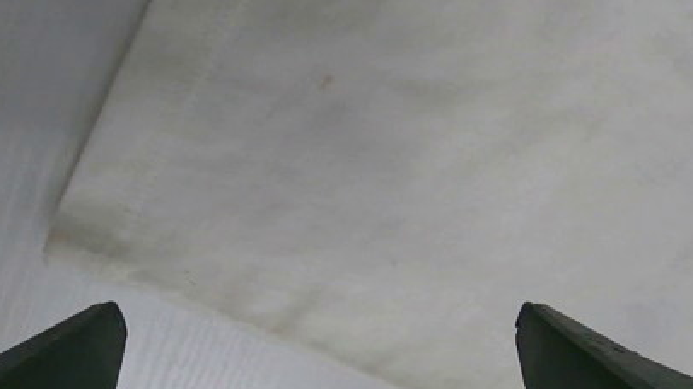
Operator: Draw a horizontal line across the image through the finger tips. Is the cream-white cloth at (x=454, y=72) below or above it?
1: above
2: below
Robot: 1
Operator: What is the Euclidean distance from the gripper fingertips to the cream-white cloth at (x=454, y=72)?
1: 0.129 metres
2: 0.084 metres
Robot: 2
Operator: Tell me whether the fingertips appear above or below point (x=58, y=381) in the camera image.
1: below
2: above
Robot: 2
